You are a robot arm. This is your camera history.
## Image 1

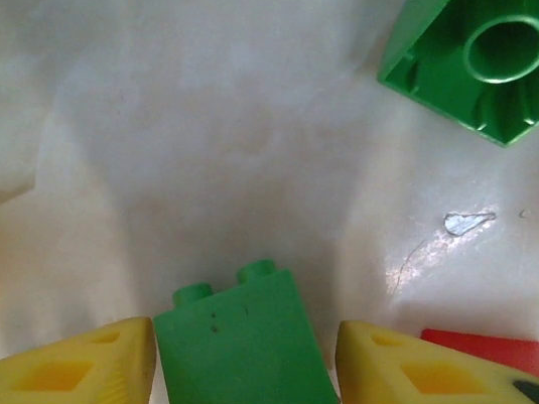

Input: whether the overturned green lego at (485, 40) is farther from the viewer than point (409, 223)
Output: no
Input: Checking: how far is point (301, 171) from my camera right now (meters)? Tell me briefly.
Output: Its depth is about 0.095m.
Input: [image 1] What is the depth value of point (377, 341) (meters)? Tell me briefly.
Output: The camera is 0.083m from point (377, 341).
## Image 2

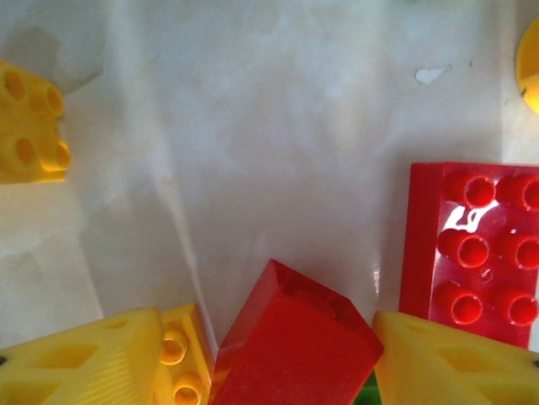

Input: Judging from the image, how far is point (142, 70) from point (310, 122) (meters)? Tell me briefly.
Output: About 0.056m apart.
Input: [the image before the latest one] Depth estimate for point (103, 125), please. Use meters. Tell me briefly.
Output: About 0.090m.
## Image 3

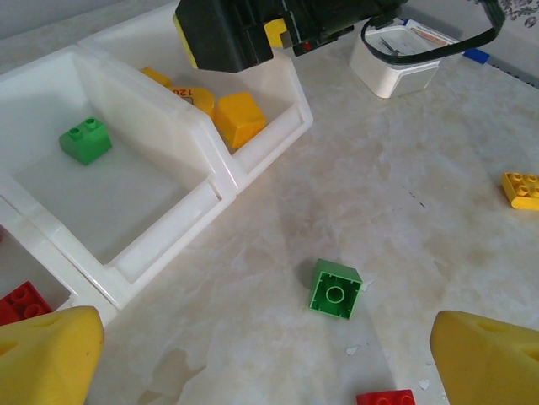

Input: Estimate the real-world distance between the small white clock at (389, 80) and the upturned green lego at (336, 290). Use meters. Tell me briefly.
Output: Somewhere around 0.276m.
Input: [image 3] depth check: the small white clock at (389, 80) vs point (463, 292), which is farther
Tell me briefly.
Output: The small white clock at (389, 80) is further.
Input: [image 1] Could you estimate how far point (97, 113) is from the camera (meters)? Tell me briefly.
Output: About 0.089m from the camera.
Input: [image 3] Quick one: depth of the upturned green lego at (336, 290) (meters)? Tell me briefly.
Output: 0.247m or so.
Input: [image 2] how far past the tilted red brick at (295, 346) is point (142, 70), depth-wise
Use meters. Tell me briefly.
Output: Something like 0.022m.
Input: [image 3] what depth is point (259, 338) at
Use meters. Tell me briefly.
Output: The depth is 0.238m.
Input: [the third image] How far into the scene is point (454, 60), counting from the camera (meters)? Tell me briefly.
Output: Roughly 0.488m from the viewpoint.
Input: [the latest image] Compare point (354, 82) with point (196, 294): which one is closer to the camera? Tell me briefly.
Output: Point (196, 294), by the look of it.
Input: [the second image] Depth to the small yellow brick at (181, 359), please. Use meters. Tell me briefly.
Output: It's about 0.101m away.
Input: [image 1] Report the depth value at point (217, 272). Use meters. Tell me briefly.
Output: The depth is 0.099m.
